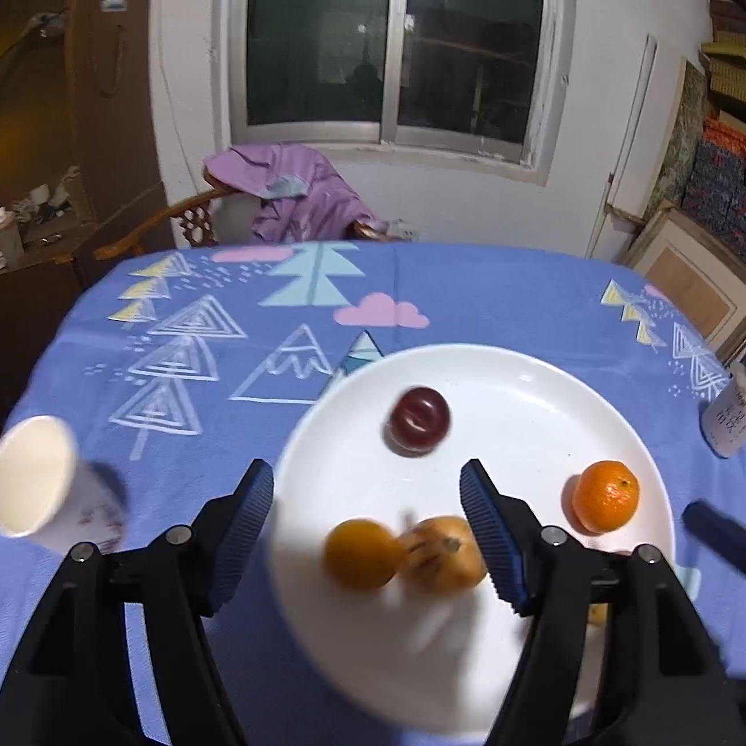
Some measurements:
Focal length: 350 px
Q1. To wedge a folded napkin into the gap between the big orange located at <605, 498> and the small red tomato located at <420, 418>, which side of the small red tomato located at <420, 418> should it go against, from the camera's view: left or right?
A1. right

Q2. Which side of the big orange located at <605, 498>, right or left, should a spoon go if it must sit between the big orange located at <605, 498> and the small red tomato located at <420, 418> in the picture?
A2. left

